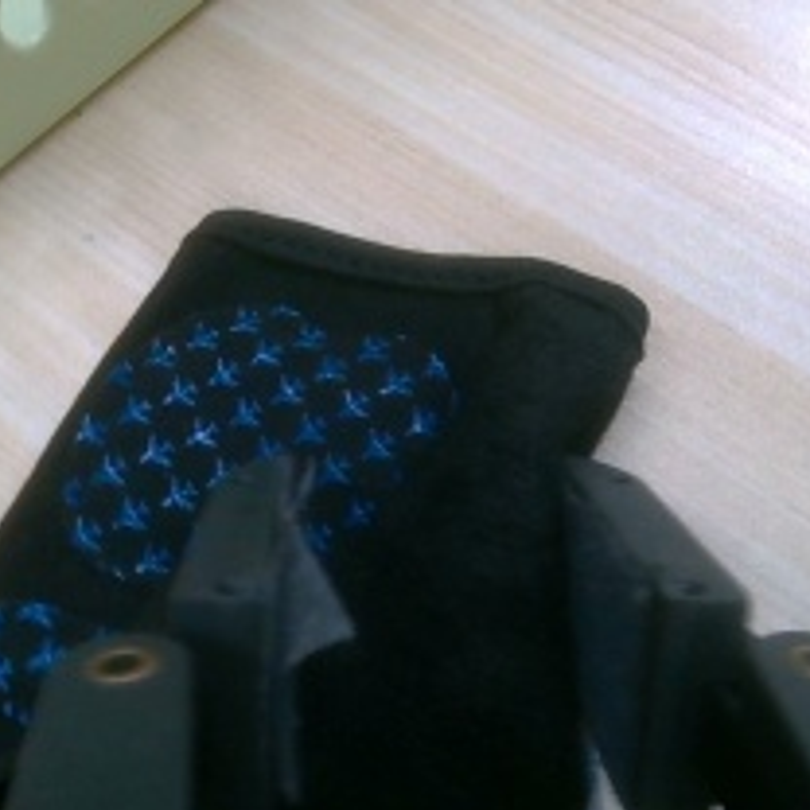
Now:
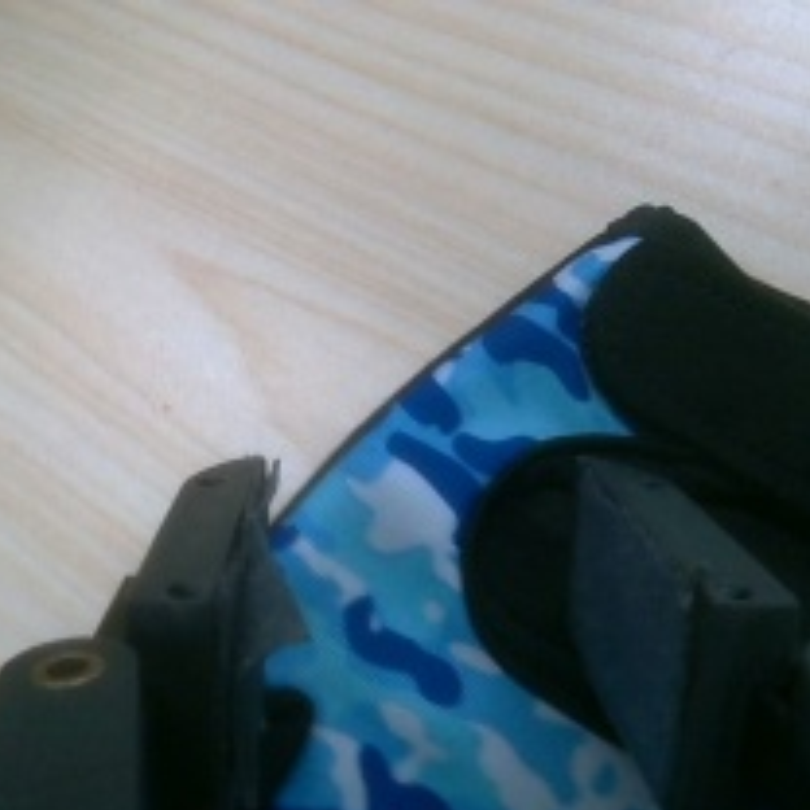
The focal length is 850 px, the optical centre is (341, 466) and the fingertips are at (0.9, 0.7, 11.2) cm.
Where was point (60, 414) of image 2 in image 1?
[761, 138]
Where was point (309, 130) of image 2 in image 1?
out of view
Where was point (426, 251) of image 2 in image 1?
out of view
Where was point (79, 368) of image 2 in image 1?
[771, 101]
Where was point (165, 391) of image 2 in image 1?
out of view
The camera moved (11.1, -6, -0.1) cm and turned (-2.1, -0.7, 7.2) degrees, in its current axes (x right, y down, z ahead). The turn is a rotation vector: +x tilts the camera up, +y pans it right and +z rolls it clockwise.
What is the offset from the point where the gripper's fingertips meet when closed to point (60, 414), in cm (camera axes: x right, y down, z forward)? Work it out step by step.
In image 1: (761, 138)
Lens distortion: small
Corrected for the turn = (761, 138) rotated by (2.1, 0.7, -7.2) degrees = (733, 47)
Shift in x = 733 - 60 = 673 px
Pixels from centre = 733 - 341 = 392 px
Depth = (focal length * move right - pixels from centre * move ahead) / shift = (850 * 11.1 - 392 * (-0.1)) / 673 = (9435 - (-39.2)) / 673 = 9474.2 / 673 = 14.1 cm
Right of the camera = (x - centre x) * depth / focal length = (60 - 341) * 14.1 / 850 = -4.7 cm
Down from the camera = (y - centre y) * depth / focal length = (414 - 466) * 14.1 / 850 = -0.9 cm
Offset = (right, down, depth) - fingertips = (-4.7, -0.9, 14.1) - (0.9, 0.7, 11.2) = (-5.6, -1.6, 2.9) cm
Between the fingers? no
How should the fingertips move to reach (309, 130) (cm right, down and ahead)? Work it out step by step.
In image 1: out of view, so can't triangulate
Depth ~ 15.3 cm
Right of the camera = (x - centre x) * depth / focal length = (309 - 341) * 15.3 / 850 = -0.6 cm
Down from the camera = (y - centre y) * depth / focal length = (130 - 466) * 15.3 / 850 = -6.0 cm
Offset = (right, down, depth) - fingertips = (-0.6, -6.0, 15.3) - (0.9, 0.7, 11.2) = (-1.5, -6.7, 4.1) cm
Between the fingers? no
